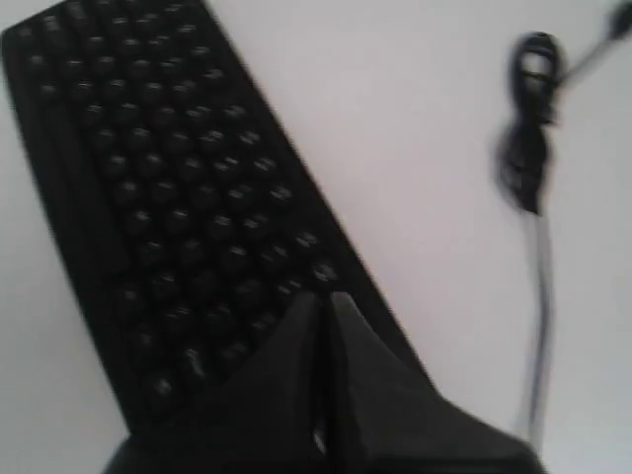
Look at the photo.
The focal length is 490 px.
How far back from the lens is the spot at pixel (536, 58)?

approximately 302 mm

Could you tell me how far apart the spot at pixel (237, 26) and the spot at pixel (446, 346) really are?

approximately 235 mm

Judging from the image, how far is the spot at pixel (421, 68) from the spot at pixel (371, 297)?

approximately 153 mm

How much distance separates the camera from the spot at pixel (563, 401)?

approximately 238 mm

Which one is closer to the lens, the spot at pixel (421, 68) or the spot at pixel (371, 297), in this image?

the spot at pixel (371, 297)

